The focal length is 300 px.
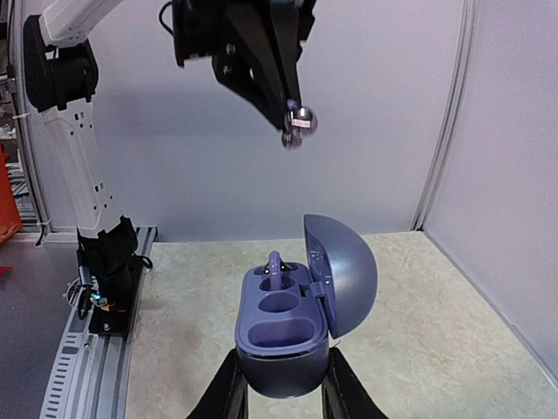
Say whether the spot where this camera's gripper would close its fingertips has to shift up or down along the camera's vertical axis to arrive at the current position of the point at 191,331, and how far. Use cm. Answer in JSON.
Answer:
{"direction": "down", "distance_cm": 14.2}

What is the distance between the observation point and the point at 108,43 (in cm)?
44.9

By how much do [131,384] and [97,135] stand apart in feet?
1.58

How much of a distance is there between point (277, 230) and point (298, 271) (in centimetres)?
63.3

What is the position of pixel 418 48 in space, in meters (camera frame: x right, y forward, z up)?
(0.324, 0.579, 0.376)

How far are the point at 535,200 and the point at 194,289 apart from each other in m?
0.70

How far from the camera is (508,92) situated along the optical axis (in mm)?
490

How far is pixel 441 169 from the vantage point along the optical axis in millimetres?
731

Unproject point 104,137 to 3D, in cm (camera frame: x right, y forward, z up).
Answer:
(-37.0, 53.9, 14.9)

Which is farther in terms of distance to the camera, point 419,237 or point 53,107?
point 419,237

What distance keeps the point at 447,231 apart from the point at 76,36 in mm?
884

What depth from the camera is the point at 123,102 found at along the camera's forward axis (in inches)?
20.31

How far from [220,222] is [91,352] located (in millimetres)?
414

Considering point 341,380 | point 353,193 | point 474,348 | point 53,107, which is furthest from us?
point 353,193

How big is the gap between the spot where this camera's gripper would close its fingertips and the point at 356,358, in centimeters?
38.7

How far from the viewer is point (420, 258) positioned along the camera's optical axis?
66.3cm

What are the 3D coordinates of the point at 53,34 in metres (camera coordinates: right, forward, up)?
(-0.268, 0.238, 0.205)

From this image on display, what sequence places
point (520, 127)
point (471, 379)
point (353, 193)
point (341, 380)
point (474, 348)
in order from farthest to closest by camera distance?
point (353, 193)
point (520, 127)
point (474, 348)
point (471, 379)
point (341, 380)

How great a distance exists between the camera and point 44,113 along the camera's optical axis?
11.14 inches

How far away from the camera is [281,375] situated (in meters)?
0.07

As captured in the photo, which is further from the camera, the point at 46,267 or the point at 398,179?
the point at 398,179

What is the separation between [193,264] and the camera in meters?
0.57

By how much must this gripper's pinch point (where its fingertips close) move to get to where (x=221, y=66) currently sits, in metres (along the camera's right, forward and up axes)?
(-0.041, 0.090, 0.148)

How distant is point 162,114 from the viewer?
548mm

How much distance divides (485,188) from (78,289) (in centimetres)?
89.7

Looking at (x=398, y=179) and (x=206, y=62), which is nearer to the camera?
(x=206, y=62)

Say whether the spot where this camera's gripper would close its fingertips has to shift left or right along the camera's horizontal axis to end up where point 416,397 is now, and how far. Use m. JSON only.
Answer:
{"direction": "right", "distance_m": 0.200}
